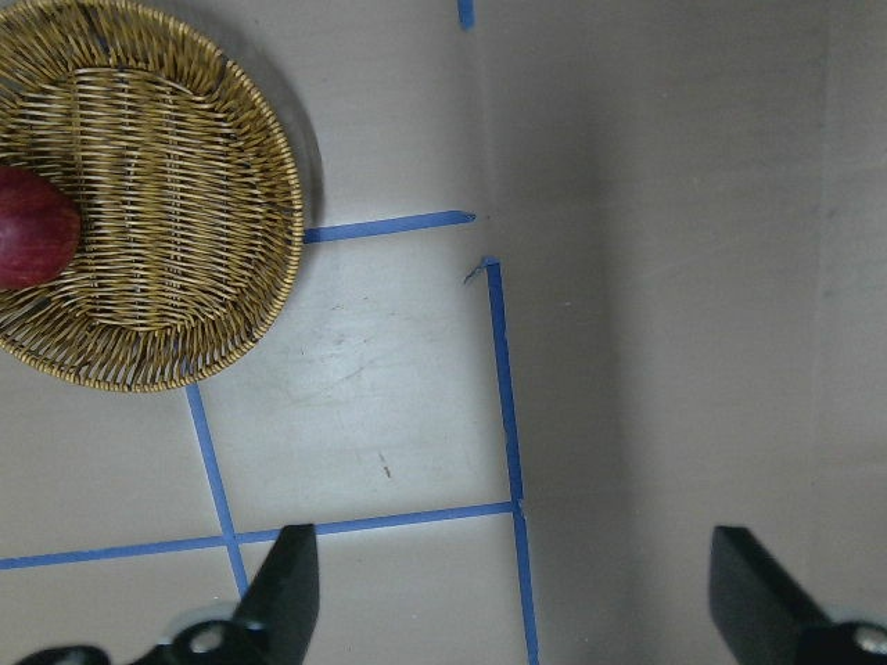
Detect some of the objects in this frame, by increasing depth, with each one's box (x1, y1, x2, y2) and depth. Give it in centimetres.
1. red apple: [0, 166, 80, 290], 39.7 cm
2. wicker basket: [0, 0, 304, 392], 44.6 cm

